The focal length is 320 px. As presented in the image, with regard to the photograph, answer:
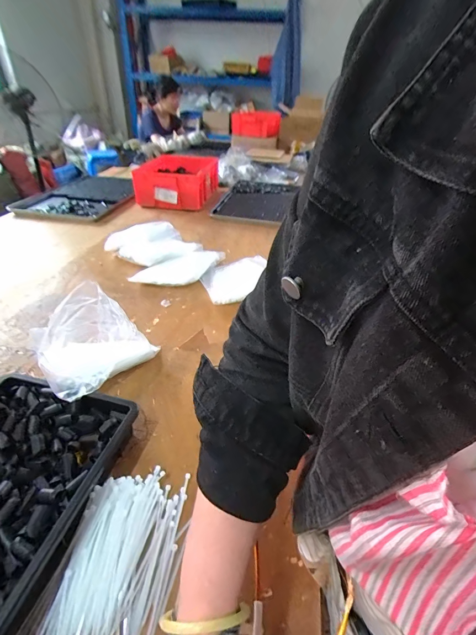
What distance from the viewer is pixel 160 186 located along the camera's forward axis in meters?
1.357

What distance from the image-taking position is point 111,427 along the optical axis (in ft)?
1.565

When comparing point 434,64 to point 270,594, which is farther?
point 270,594

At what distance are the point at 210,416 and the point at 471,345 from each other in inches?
8.25

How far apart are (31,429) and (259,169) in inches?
75.33

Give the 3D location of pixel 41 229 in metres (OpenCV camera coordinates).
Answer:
(-0.795, -0.356, 1.296)

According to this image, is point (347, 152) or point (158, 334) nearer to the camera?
point (347, 152)

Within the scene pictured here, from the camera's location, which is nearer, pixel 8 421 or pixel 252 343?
pixel 252 343

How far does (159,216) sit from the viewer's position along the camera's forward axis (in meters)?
1.360

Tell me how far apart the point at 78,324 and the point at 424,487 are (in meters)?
0.587

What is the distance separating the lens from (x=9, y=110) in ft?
6.874

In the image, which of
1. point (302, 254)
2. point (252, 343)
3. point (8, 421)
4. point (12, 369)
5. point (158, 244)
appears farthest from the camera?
point (158, 244)

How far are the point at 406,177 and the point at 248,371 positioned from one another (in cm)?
18.6

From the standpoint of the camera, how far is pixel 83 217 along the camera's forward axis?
1236 mm

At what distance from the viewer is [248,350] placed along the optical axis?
0.925 feet

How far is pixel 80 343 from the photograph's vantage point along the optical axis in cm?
64.2

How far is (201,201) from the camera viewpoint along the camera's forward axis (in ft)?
5.034

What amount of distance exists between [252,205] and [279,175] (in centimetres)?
53.1

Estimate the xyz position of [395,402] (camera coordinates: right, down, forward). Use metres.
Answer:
(0.071, 0.038, 0.145)

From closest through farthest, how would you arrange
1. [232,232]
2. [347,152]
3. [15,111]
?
[347,152] → [232,232] → [15,111]

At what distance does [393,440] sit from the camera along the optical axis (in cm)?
14.8

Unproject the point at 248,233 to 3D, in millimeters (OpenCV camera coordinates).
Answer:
(41, -319, 1215)

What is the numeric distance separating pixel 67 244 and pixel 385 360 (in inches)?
45.94
